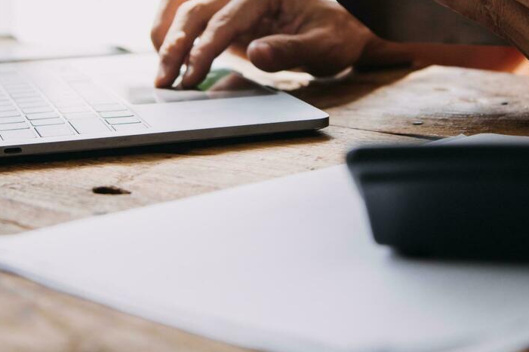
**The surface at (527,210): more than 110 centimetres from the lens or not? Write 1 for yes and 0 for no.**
0

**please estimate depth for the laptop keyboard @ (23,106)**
76.1 centimetres

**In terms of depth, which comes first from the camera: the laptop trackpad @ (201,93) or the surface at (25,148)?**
the surface at (25,148)

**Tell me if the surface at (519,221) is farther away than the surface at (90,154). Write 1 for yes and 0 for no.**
0

